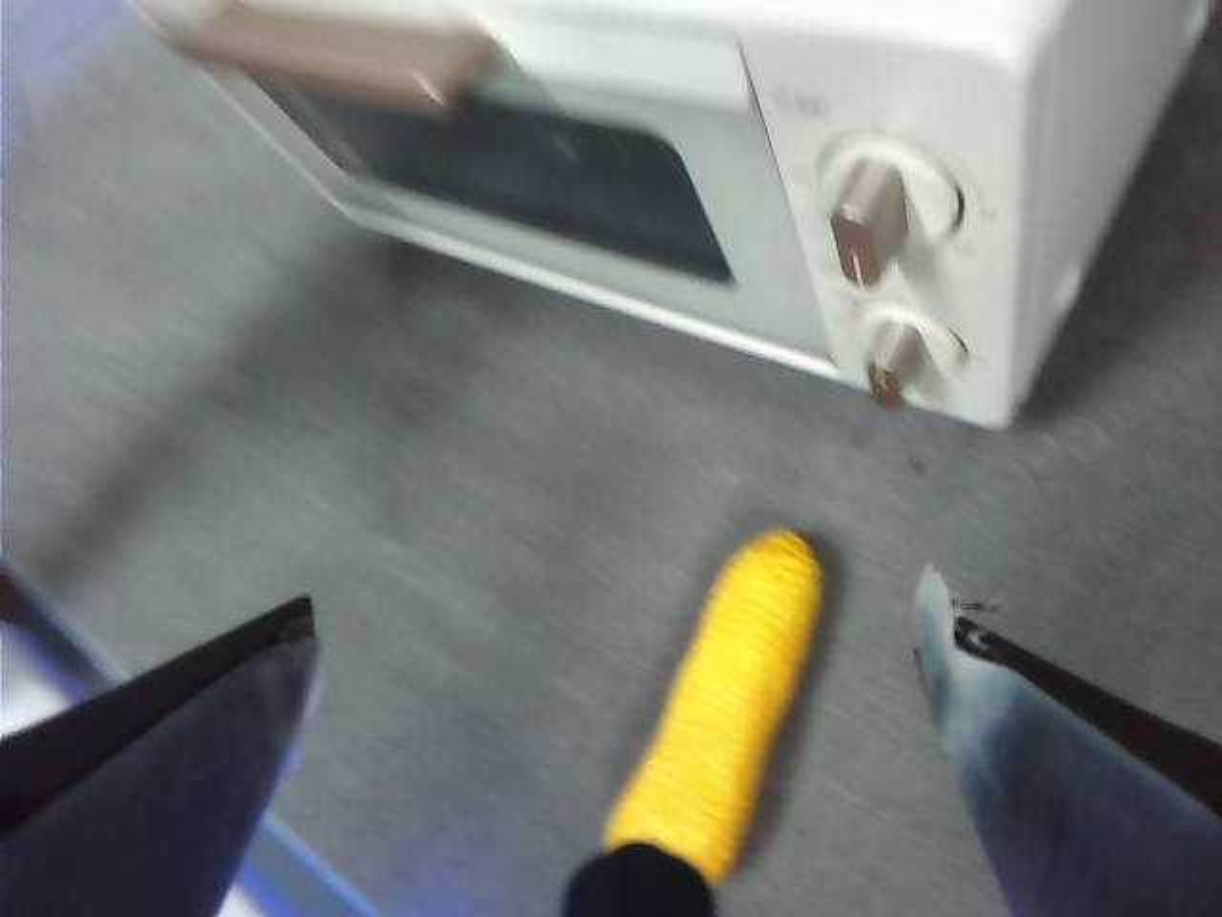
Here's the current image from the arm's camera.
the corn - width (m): 0.041
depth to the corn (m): 0.304
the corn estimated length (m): 0.122
